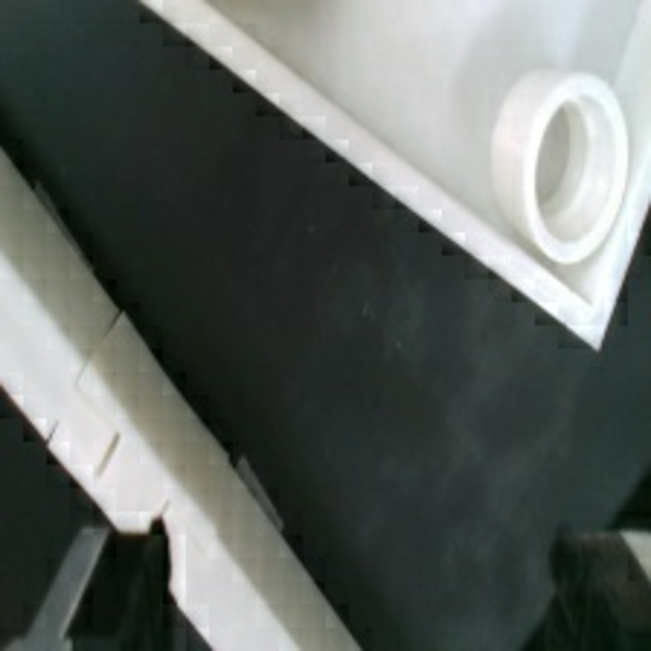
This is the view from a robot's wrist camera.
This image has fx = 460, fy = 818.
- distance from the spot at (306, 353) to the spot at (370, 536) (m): 0.053
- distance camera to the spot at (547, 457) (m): 0.190
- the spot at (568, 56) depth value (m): 0.159
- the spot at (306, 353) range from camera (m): 0.175
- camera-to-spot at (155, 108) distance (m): 0.156
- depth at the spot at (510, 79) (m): 0.160
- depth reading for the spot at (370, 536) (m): 0.191
